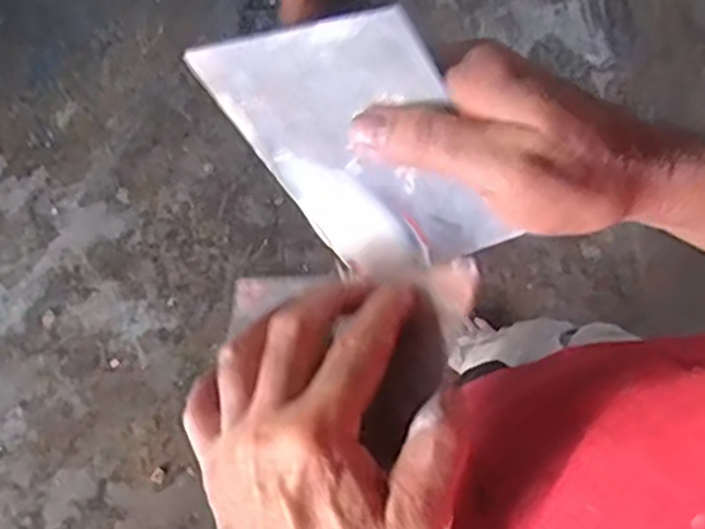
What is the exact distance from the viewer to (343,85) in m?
0.31

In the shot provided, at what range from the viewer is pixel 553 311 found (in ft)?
4.84

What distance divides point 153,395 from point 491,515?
1230mm

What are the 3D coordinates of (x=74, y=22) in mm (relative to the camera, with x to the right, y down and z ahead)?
(-631, -549, 1731)

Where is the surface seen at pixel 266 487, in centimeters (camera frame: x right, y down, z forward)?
(-3.5, 9.0, 31.3)

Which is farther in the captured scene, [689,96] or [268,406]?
[689,96]

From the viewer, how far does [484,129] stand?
0.942ft

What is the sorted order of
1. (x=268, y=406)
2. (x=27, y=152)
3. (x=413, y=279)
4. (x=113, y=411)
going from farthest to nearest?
(x=27, y=152) → (x=113, y=411) → (x=413, y=279) → (x=268, y=406)

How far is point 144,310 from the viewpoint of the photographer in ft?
4.97

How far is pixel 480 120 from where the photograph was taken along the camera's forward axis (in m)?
0.29

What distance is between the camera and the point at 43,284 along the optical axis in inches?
60.93

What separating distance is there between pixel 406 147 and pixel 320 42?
2.06 inches

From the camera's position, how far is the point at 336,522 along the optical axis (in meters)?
0.30

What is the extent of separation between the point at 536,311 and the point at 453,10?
0.69 m

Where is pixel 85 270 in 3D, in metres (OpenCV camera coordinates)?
(-0.539, 0.011, 1.546)

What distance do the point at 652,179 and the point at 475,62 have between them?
82 mm

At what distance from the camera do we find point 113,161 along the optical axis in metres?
1.62

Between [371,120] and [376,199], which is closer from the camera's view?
[371,120]

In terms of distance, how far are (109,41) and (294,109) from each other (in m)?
1.52

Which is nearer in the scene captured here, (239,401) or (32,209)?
(239,401)

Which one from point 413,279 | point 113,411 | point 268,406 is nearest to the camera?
point 268,406

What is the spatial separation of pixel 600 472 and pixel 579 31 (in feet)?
5.07

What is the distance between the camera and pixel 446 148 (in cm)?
28.9
